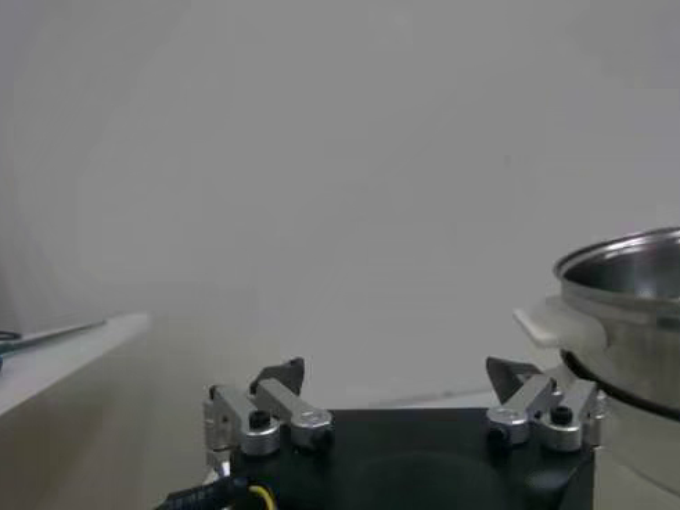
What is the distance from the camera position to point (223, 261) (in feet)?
2.206

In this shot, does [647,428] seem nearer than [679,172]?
Yes

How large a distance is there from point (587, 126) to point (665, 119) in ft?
0.332

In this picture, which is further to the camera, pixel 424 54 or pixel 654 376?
pixel 424 54

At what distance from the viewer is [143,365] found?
70.9 cm

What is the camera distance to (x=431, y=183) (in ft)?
2.039

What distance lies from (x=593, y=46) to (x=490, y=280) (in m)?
0.337

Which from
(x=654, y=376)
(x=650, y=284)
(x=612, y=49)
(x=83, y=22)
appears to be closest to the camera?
(x=654, y=376)

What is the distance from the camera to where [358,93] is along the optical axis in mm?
618

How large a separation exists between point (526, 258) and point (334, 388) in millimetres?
338

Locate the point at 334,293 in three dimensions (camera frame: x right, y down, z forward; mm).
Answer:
(-7, 55, 659)

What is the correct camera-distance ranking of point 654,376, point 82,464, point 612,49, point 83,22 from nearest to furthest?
point 654,376, point 612,49, point 83,22, point 82,464

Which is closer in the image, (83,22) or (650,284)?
(650,284)

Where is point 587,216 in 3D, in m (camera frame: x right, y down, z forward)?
(0.341, -0.052, 0.601)

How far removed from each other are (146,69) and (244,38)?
14.5 cm

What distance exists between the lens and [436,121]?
2.001ft

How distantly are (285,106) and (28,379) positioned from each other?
1.409 feet

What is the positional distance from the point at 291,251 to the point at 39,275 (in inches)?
15.16

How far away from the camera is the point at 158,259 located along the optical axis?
2.242 ft

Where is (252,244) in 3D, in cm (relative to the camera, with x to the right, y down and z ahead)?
(-12.4, -1.5, 66.3)

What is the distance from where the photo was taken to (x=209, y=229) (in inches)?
26.31

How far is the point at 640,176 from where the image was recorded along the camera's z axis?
584 millimetres

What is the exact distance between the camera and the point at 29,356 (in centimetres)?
48.9
